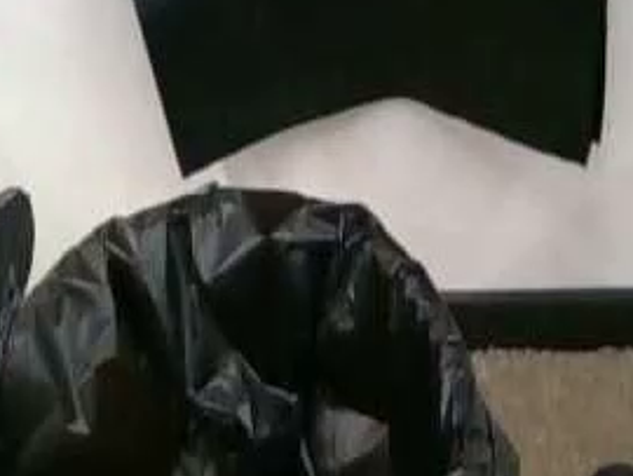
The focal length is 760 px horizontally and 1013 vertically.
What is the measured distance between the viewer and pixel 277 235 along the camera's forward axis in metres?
0.410

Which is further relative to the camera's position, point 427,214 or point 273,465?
point 427,214

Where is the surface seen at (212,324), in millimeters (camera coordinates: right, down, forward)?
(-62, 37, 435)

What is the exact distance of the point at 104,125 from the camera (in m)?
0.601

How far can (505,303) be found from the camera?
2.124 feet

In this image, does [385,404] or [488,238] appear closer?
[385,404]

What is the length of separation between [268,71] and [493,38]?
15.1 cm

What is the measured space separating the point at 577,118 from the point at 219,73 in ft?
0.765

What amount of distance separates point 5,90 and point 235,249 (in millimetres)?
285

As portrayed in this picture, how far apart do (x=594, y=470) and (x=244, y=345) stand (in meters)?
0.311

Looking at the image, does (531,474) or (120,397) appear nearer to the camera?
(120,397)

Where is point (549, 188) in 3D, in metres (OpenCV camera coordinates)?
(0.173, -0.028, 0.582)

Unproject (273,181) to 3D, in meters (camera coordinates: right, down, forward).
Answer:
(-0.038, -0.034, 0.610)

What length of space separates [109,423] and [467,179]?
12.13 inches

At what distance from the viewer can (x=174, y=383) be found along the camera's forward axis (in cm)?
43.5

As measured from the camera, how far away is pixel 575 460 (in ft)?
1.990

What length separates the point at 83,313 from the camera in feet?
1.349

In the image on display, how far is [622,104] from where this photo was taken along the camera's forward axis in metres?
0.537

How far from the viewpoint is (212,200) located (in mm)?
425

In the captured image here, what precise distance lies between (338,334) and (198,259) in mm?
84

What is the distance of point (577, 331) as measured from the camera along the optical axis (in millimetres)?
646
